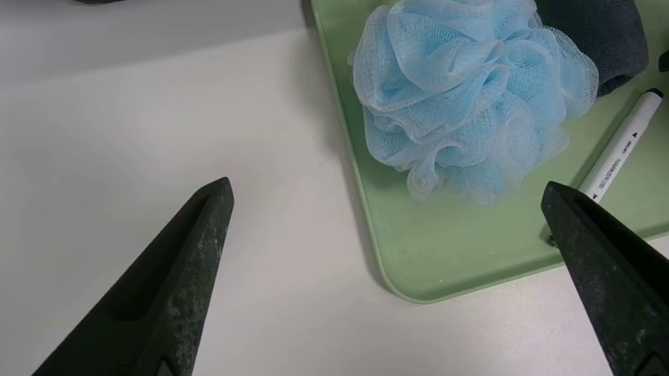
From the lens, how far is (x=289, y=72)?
32.4 cm

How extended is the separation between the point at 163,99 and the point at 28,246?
13.8 centimetres

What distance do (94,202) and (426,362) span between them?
0.875ft

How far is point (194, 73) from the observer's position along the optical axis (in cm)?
32.0

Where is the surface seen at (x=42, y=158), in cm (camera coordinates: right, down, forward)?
(-20.7, -2.1, 30.6)

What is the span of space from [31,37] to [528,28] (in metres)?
0.343

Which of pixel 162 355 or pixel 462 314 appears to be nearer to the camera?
pixel 162 355

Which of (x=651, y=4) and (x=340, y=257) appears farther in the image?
(x=651, y=4)

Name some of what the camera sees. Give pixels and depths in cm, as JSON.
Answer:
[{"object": "tray", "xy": [458, 254], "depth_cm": 31.0}, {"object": "pouf", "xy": [465, 85], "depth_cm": 21.3}]

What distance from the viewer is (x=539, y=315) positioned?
0.309m

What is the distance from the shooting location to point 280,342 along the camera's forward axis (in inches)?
11.70

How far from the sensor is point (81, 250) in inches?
11.76

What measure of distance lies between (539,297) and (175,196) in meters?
0.284

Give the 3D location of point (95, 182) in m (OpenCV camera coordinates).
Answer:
(-0.170, -0.004, 0.305)

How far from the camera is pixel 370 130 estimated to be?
268 millimetres

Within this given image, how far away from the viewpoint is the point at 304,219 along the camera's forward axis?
31.0cm

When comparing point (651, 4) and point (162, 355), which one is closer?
point (162, 355)

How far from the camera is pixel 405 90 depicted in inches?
9.36
